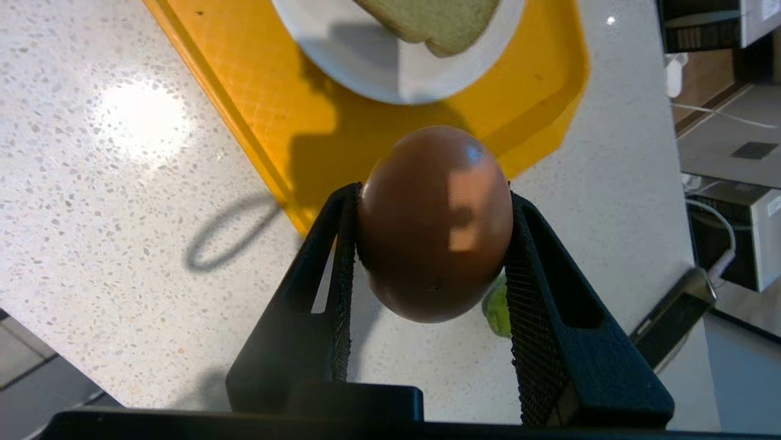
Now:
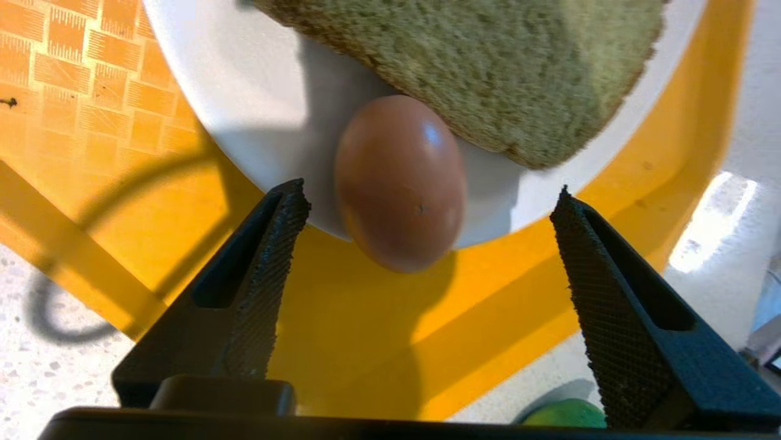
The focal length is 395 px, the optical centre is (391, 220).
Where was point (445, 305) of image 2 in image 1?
hidden
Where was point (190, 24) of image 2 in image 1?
out of view
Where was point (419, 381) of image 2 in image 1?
hidden
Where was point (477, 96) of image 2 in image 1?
[397, 11]
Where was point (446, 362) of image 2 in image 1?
hidden
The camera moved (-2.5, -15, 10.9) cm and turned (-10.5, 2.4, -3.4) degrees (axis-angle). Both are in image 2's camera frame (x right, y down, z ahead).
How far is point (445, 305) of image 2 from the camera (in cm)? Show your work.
Match in image 1: hidden, so can't triangulate
Depth ≈ 21.4 cm
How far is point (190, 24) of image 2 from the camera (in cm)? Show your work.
Match in image 1: out of view, so can't triangulate
Depth ≈ 9.9 cm
